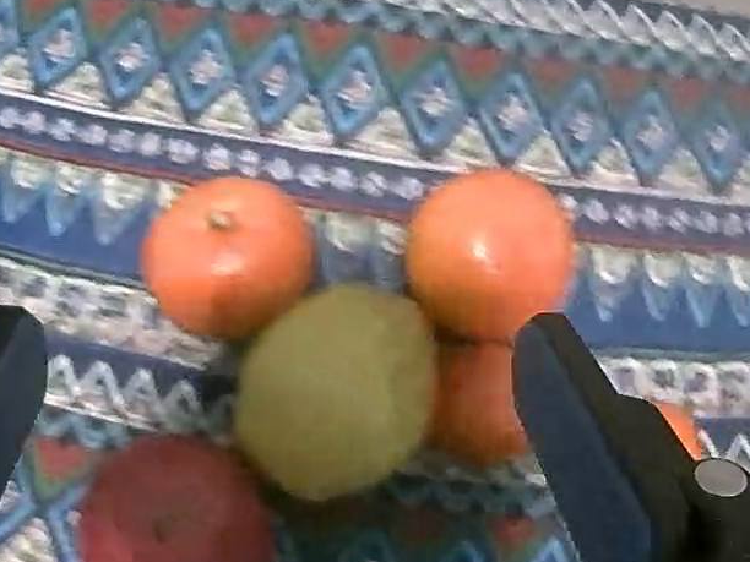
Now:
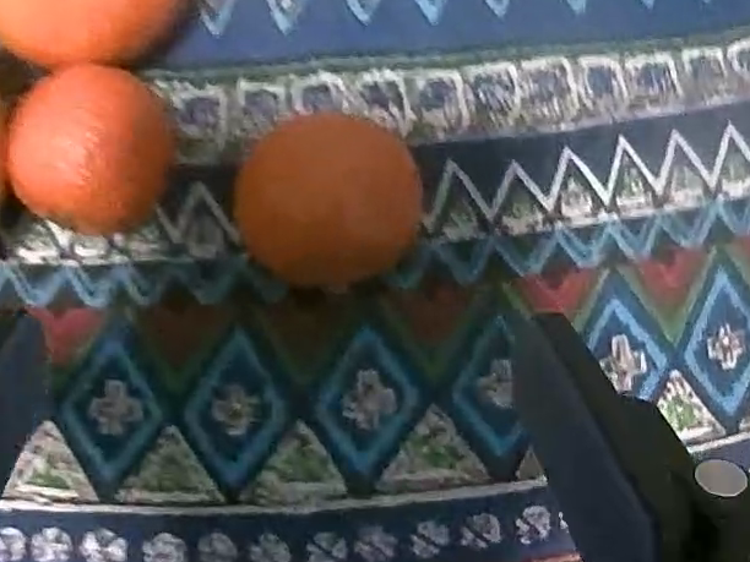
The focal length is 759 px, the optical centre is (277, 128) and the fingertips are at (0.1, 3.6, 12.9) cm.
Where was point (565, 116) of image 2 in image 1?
out of view
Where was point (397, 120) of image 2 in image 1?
[673, 398]
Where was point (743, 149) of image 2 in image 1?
out of view
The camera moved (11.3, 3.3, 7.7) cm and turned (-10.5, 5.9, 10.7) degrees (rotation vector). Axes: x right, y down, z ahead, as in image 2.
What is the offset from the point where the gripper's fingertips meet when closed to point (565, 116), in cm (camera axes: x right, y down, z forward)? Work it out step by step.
Same point in image 1: out of view, so can't triangulate
Estimated depth ≈ 21.7 cm
Right of the camera ≈ 8.7 cm
Down from the camera ≈ -0.4 cm
Offset = (right, down, depth) − fingertips = (8.7, -0.4, 21.7) − (0.1, 3.6, 12.9) = (8.6, -4.0, 8.8) cm
Between the fingers? no
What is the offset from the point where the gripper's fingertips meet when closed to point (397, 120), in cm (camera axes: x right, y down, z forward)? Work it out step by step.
Same point in image 1: (673, 398)
Lens distortion: too large to triangulate
Estimated depth ≈ 22.5 cm
Right of the camera = (x − centre x) × depth ÷ focal length = (397 − 277) × 22.5 ÷ 759 = 3.6 cm
Down from the camera = (y − centre y) × depth ÷ focal length = (120 − 128) × 22.5 ÷ 759 = -0.2 cm
Offset = (right, down, depth) − fingertips = (3.6, -0.2, 22.5) − (0.1, 3.6, 12.9) = (3.5, -3.8, 9.6) cm
Between the fingers? no
